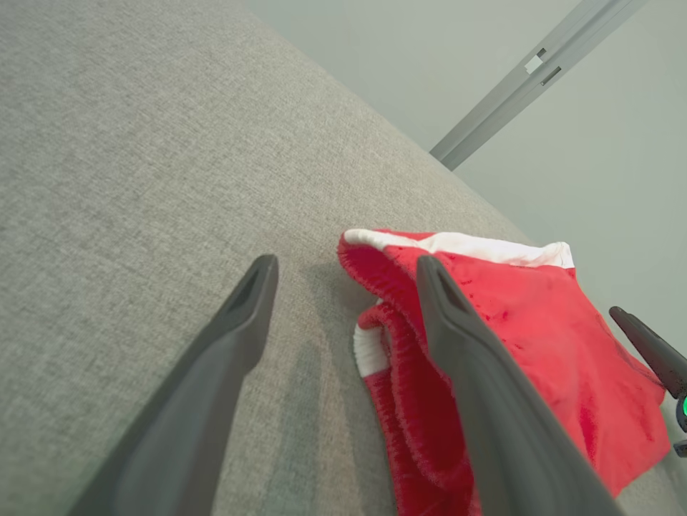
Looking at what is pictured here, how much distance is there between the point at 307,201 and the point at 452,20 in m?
0.504

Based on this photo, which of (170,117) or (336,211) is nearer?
(170,117)

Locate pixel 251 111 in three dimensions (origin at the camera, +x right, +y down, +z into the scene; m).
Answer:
(-0.049, -0.079, 0.188)

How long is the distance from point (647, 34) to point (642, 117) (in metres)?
0.127

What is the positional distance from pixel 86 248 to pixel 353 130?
0.194 metres

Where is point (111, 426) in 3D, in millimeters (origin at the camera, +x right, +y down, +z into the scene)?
(-58, 42, 87)

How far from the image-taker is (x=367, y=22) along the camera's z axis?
0.537 metres

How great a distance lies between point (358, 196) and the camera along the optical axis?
0.670 ft

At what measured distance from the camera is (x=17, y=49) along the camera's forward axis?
0.403ft

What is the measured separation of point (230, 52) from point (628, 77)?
610 millimetres

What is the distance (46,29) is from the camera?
136mm

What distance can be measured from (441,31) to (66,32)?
0.533m

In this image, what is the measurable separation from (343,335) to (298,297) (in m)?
0.024

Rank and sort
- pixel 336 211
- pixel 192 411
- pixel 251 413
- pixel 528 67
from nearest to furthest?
pixel 192 411, pixel 251 413, pixel 336 211, pixel 528 67

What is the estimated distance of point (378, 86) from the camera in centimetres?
61.1

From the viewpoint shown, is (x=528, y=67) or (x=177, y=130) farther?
(x=528, y=67)

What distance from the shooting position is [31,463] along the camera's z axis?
7.5cm

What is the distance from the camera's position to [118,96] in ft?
0.456

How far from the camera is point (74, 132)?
119mm

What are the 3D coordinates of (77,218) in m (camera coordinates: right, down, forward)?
(-0.082, -0.012, 0.106)

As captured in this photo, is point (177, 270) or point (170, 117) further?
point (170, 117)

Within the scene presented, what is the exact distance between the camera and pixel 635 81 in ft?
1.713

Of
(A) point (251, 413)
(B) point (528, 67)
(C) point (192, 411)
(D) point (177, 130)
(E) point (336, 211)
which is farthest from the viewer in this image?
(B) point (528, 67)
